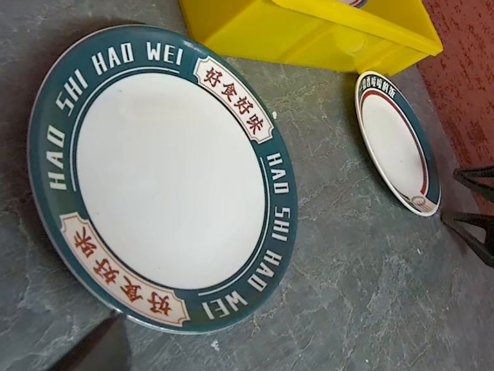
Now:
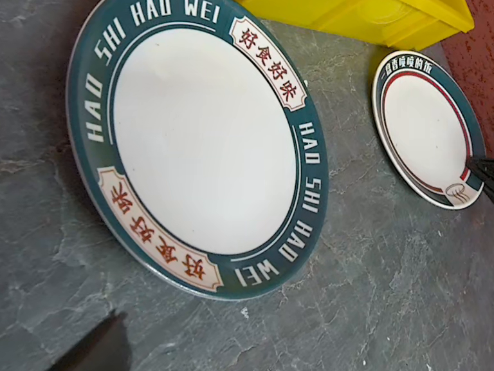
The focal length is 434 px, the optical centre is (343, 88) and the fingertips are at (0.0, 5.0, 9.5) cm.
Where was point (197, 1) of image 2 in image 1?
[159, 46]
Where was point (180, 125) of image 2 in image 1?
[144, 166]
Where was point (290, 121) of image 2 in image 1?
[258, 153]
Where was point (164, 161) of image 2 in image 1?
[128, 203]
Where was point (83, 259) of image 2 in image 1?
[49, 304]
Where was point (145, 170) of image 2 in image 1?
[109, 213]
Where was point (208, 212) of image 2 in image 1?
[173, 249]
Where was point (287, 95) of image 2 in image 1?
[254, 128]
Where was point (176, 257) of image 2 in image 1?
[141, 295]
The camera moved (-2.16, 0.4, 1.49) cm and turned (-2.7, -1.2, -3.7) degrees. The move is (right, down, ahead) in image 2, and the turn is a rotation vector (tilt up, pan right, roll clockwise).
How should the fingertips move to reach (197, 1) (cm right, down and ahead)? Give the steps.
Match in image 1: (159, 46)
Lens distortion: small
Without the rotation = (159, 46) rotated by (2.7, 1.2, 3.7) degrees = (172, 14)
Shift in x = 172 - 197 = -25 px
Pixels from centre = 172 - 343 = -171 px
Depth = (focal length * move right - pixels from centre * move ahead) / shift = (434 * (-2.16) - (-171) * 1.49) / (-25) = (-937.44 - (-254.79)) / (-25) = -682.65 / (-25) = 27.3 cm
Right of the camera: about -9.2 cm
Down from the camera: about -5.1 cm
From the fingertips = (right, down, depth) - fingertips = (-9.2, -5.1, 27.3) - (0.0, 5.0, 9.5) = (-9.2, -10.1, 17.8) cm
Between the fingers? no
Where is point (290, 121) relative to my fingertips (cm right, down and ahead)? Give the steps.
Match in image 1: (258, 153)
Lens distortion: small
Without the rotation = (258, 153) rotated by (2.7, 1.2, 3.7) degrees = (265, 127)
Shift in x = 265 - 290 = -25 px
Pixels from centre = 265 - 343 = -78 px
Depth = (focal length * move right - pixels from centre * move ahead) / shift = (434 * (-2.16) - (-78) * 1.49) / (-25) = (-937.44 - (-116.22)) / (-25) = -821.22 / (-25) = 32.8 cm
Right of the camera: about -4.0 cm
Down from the camera: about 2.3 cm
From the fingertips = (right, down, depth) - fingertips = (-4.0, 2.3, 32.8) - (0.0, 5.0, 9.5) = (-4.0, -2.7, 23.3) cm
Between the fingers? no
